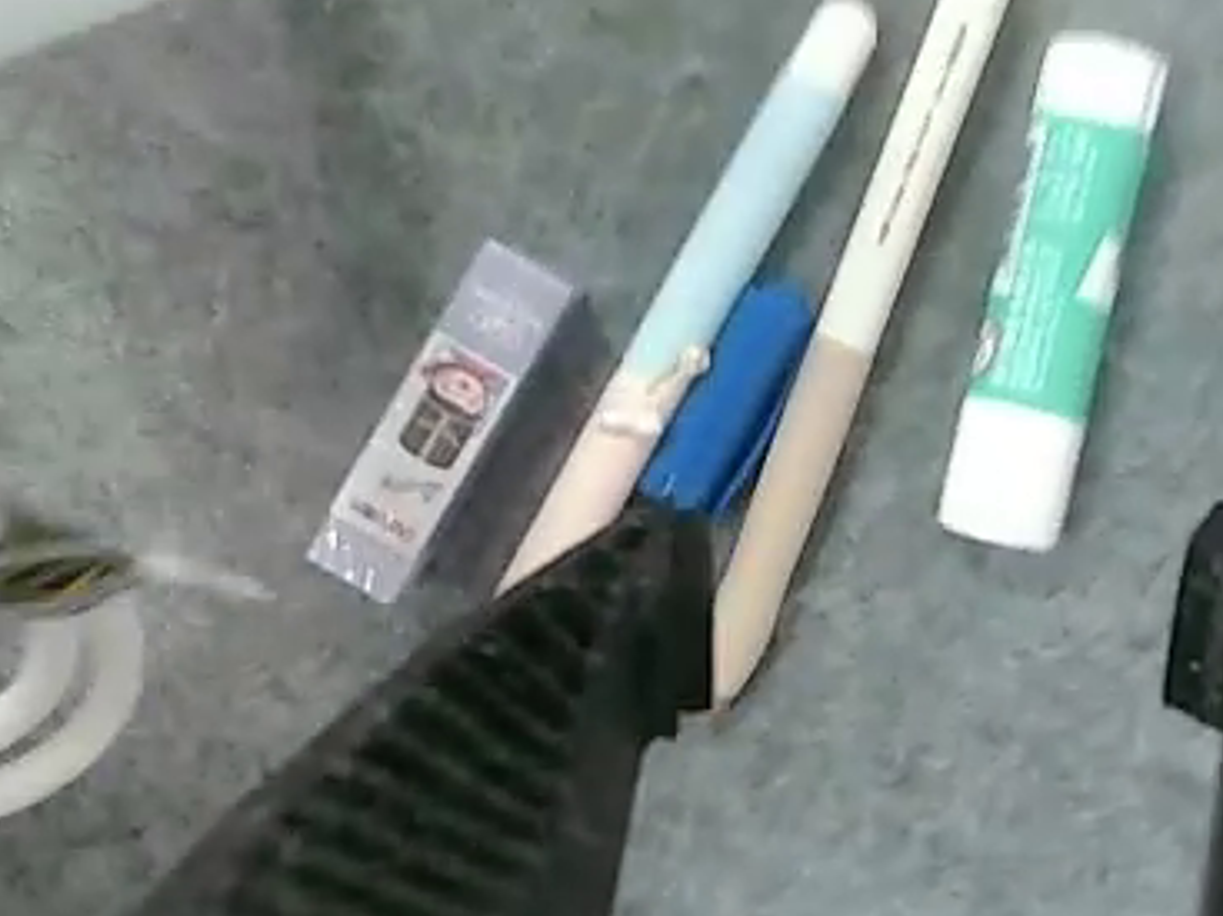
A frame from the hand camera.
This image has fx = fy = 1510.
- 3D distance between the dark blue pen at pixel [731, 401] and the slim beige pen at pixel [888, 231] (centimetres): 3.7
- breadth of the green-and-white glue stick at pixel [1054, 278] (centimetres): 1.9
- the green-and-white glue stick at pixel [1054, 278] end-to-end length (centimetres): 8.0
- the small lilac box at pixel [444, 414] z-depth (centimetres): 23.6
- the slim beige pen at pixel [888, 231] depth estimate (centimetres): 24.0
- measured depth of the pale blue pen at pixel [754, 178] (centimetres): 24.0
